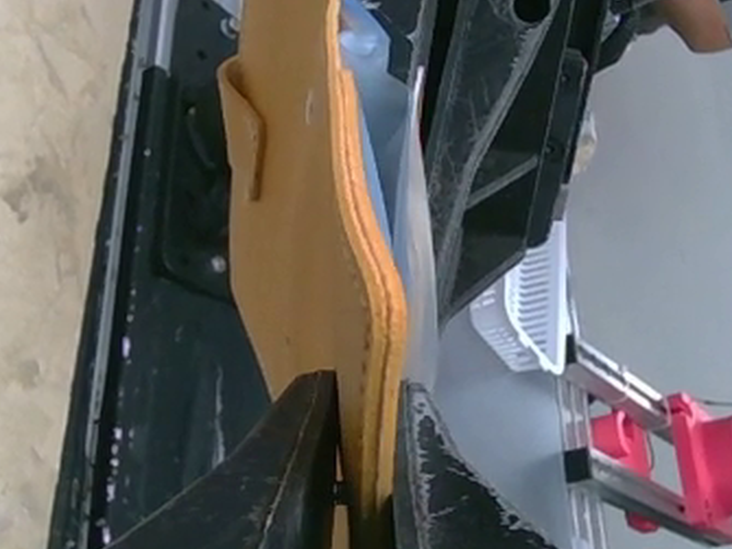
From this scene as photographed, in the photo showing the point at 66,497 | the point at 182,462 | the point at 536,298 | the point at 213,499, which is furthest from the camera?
the point at 536,298

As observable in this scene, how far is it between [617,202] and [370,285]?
9.360 feet

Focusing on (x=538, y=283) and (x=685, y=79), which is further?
(x=685, y=79)

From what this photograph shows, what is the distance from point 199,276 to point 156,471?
10.9cm

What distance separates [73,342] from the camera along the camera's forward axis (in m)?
0.443

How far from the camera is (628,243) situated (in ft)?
9.167

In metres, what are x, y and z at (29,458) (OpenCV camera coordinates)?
(-0.142, 0.077, 0.407)

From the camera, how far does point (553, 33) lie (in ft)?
0.706

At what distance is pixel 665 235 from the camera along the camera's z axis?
273.4 centimetres

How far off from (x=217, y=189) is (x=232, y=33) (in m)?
0.117

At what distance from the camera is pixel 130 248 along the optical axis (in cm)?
48.4

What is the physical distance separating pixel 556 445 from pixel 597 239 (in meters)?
2.101

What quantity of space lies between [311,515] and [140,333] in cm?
38.2

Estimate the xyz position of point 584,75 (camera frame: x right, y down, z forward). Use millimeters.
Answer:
(53, -48, 224)

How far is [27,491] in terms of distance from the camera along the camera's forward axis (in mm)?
401

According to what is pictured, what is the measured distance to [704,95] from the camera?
2.795 metres

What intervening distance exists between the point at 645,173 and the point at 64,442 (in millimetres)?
2631

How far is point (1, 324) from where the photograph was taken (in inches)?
16.31

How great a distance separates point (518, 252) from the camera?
0.225 meters

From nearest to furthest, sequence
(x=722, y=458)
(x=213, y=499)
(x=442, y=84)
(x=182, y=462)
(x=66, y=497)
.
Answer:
(x=213, y=499) → (x=442, y=84) → (x=66, y=497) → (x=182, y=462) → (x=722, y=458)

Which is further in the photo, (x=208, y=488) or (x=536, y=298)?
(x=536, y=298)

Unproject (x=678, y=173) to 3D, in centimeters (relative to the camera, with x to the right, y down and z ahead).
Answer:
(94.0, -30.2, 276.7)

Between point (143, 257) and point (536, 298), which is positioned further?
point (536, 298)
